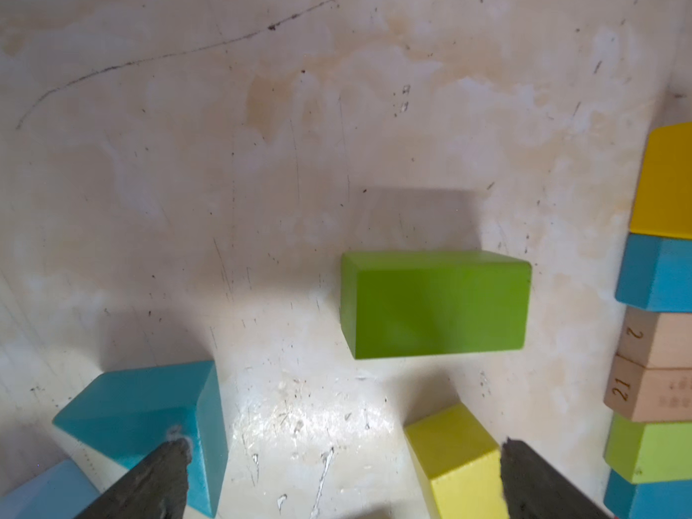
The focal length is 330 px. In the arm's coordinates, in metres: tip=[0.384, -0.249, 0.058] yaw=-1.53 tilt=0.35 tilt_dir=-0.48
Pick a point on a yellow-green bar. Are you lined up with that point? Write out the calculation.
Yellow-green bar: pixel (684, 451)
Going straight down, the gripper lands at: (318, 383)
Error right in the picture ≈ 0.174 m
Error up in the picture ≈ -0.042 m
Picture right, in the arm's axes = (cos(yaw), sin(yaw)) = (cos(-1.53), sin(-1.53)) = (0.041, -0.999)
Picture up, in the arm's axes = (-sin(yaw), cos(yaw)) = (0.999, 0.041)
Move = error right × picture right + error up × picture up = 0.174 × (0.041, -0.999) + (-0.042) × (0.999, 0.041) = (-0.035, -0.176) m
Goal = tip + move = (0.384, -0.249) + (-0.035, -0.176) = (0.349, -0.425) m
Distance to move = √((-0.035)² + (-0.176)²) = 0.179 m
Lined up (within 0.02 m)? 0.179 ≥ 0.02, so no
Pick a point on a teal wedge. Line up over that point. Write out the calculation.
Teal wedge: pixel (145, 416)
Going straight down, the gripper lands at: (318, 383)
Error right in the picture ≈ -0.056 m
Error up in the picture ≈ 0.009 m, after correcting for the viewing angle (in raw pixels, the point is below the landing spot)
Picture right, in the arm's axes = (cos(yaw), sin(yaw)) = (cos(-1.53), sin(-1.53)) = (0.041, -0.999)
Picture up, in the arm's axes = (-sin(yaw), cos(yaw)) = (0.999, 0.041)
Move = error right × picture right + error up × picture up = -0.056 × (0.041, -0.999) + 0.009 × (0.999, 0.041) = (0.007, 0.056) m
Goal = tip + move = (0.384, -0.249) + (0.007, 0.056) = (0.391, -0.193) m
Distance to move = √(0.007² + 0.056²) = 0.056 m
Lined up before moving (within 0.02 m)? 0.056 ≥ 0.02, so no
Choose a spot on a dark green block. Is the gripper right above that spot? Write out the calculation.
Dark green block: pixel (435, 304)
Going straight down, the gripper lands at: (318, 383)
Error right in the picture ≈ 0.036 m
Error up in the picture ≈ 0.038 m
Picture right, in the arm's axes = (cos(yaw), sin(yaw)) = (cos(-1.53), sin(-1.53)) = (0.041, -0.999)
Picture up, in the arm's axes = (-sin(yaw), cos(yaw)) = (0.999, 0.041)
Move = error right × picture right + error up × picture up = 0.036 × (0.041, -0.999) + 0.038 × (0.999, 0.041) = (0.039, -0.034) m
Goal = tip + move = (0.384, -0.249) + (0.039, -0.034) = (0.423, -0.283) m
Distance to move = √(0.039² + (-0.034)²) = 0.052 m
Lined up (within 0.02 m)? 0.052 ≥ 0.02, so no
